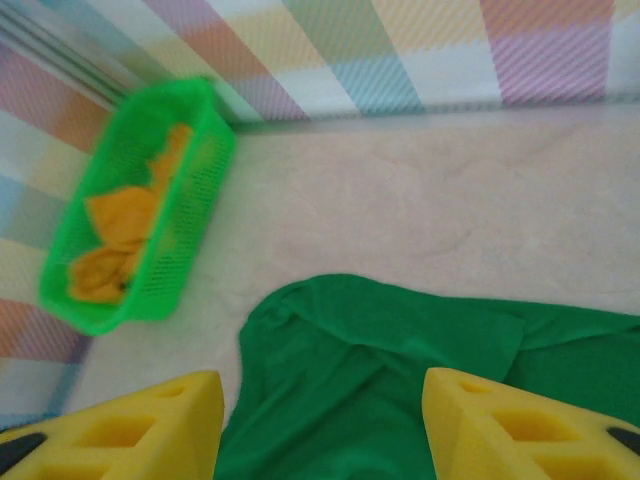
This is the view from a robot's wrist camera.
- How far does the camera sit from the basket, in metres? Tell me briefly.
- 0.609 m or so.
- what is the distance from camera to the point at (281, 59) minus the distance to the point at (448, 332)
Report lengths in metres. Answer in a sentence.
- The point at (281, 59) is 0.121 m farther back.
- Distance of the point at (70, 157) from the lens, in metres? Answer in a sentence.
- It's 0.649 m away.
